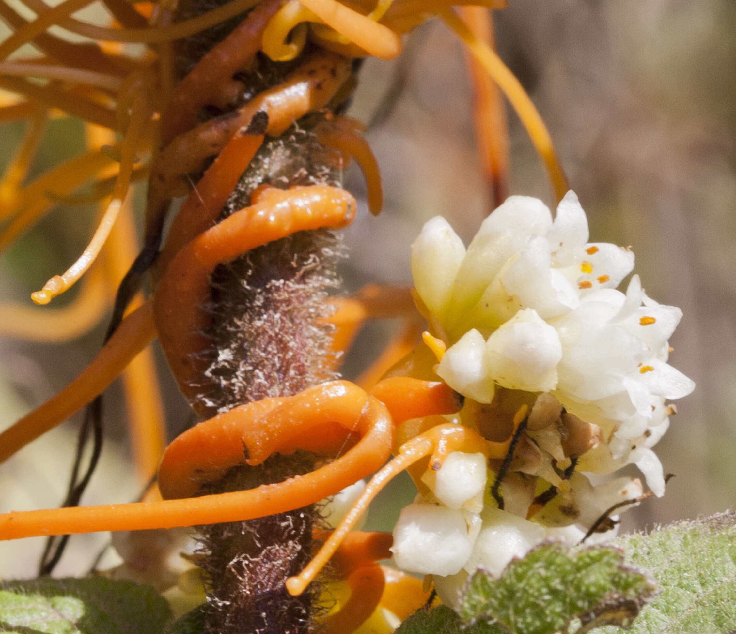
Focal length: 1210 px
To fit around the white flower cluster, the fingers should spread 0.8 cm.
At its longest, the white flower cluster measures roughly 1.2 cm.
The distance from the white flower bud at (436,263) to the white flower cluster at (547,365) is 0.6 cm.
